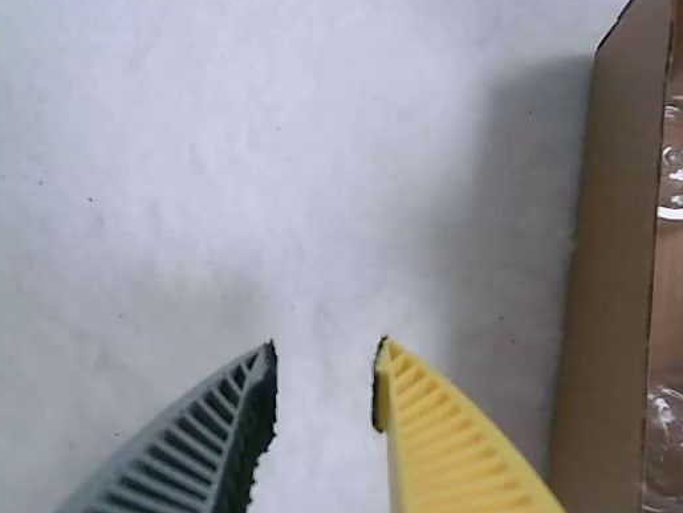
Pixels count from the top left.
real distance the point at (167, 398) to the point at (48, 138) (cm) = 9
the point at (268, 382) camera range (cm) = 12
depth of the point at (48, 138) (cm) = 19
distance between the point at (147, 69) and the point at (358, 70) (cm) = 7
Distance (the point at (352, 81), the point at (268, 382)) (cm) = 11
